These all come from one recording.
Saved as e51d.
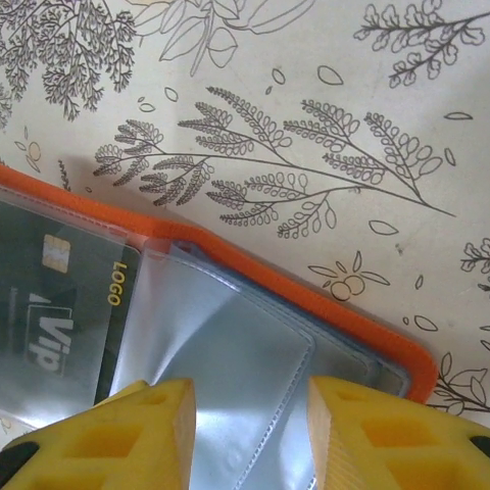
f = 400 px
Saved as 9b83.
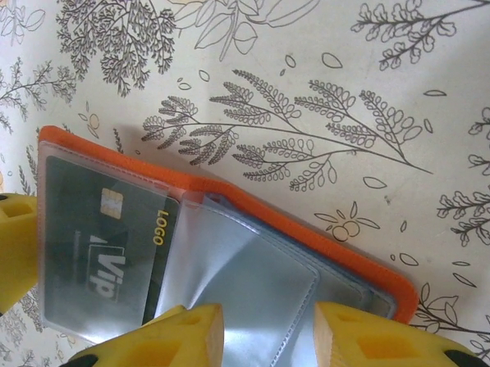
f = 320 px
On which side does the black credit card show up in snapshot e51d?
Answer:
left
